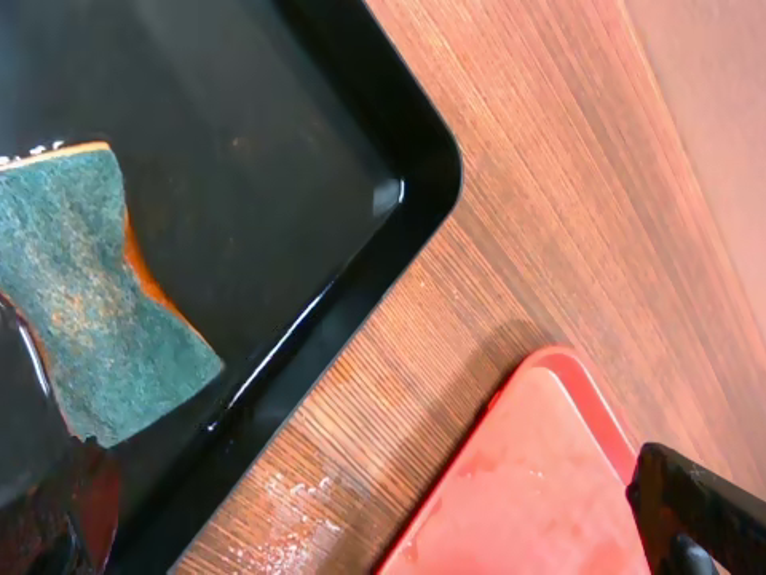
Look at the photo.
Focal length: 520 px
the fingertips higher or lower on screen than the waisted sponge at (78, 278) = lower
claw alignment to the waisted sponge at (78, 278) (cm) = 8.9 left and 0.6 up
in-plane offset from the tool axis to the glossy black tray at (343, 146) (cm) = 1.4 left and 2.6 up
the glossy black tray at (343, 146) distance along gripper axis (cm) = 17.4
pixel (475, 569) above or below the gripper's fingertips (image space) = below
